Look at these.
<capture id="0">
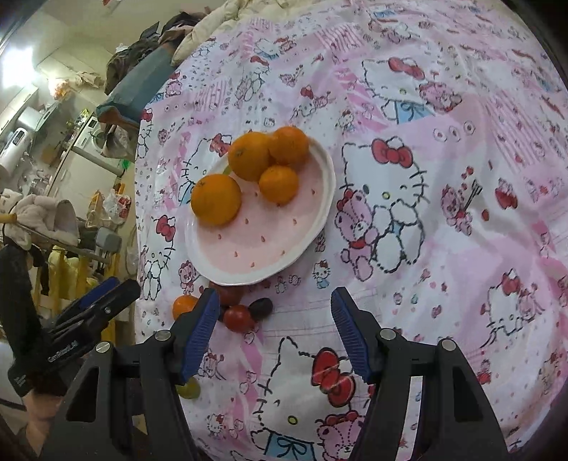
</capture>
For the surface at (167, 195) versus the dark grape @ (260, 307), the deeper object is the surface at (167, 195).
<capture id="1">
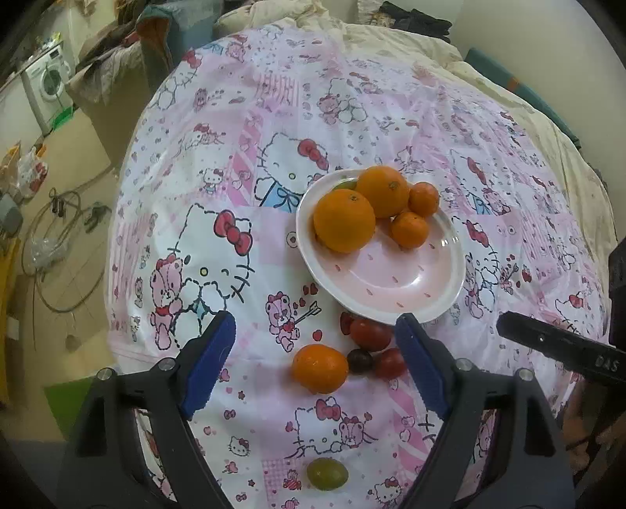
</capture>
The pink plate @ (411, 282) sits 25 cm from the camera.
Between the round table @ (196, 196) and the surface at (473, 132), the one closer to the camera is the round table @ (196, 196).
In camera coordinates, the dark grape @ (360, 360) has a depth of 19 cm.
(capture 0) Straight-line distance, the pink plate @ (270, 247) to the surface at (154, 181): 30 cm.
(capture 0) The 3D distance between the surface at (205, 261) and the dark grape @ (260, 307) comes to 9 cm.
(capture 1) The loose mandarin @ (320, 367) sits 16 cm from the camera.
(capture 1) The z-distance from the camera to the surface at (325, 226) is 22 cm.
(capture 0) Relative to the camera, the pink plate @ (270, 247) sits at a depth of 23 cm.
